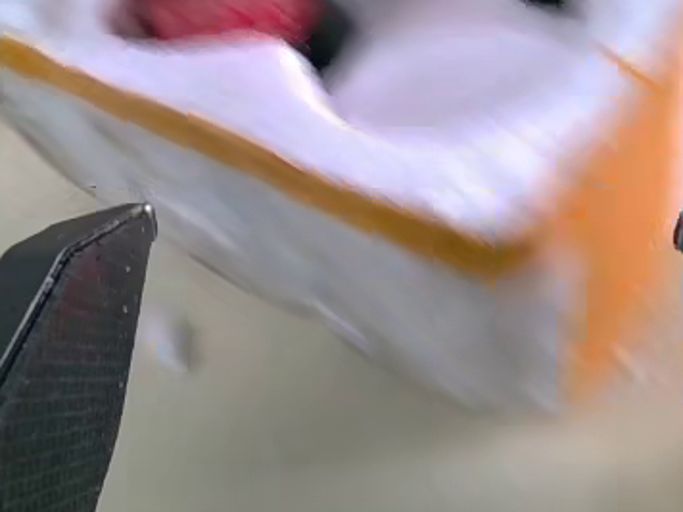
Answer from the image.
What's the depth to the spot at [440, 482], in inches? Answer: About 7.6 inches.
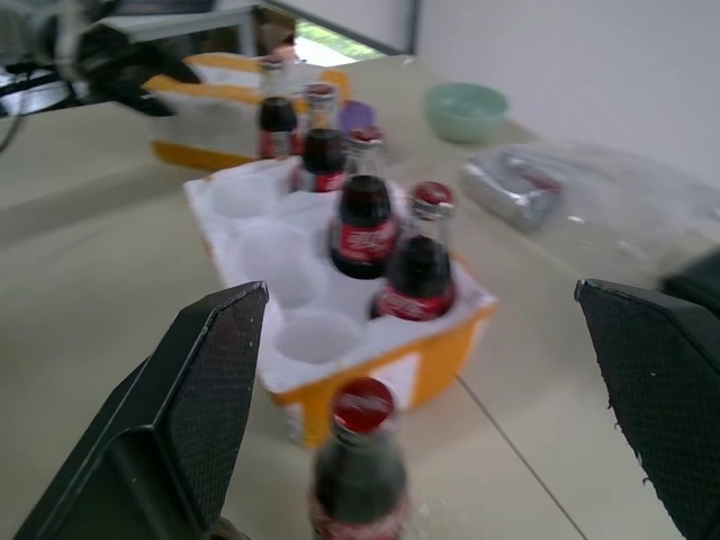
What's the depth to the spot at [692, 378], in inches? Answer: About 2.6 inches.
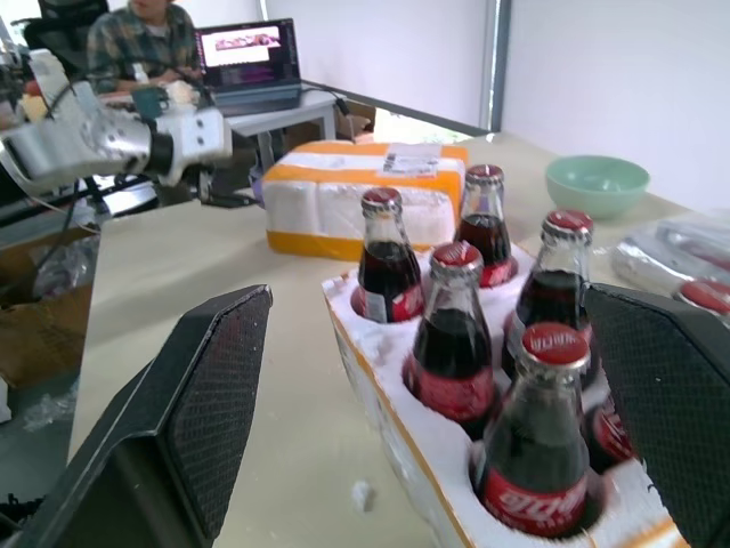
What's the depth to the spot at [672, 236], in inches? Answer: About 20.2 inches.
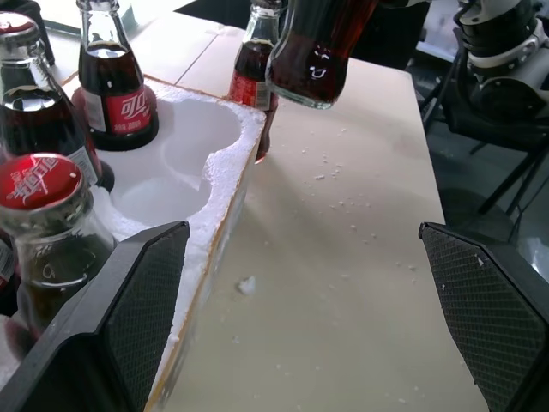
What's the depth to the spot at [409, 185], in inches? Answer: About 16.9 inches.
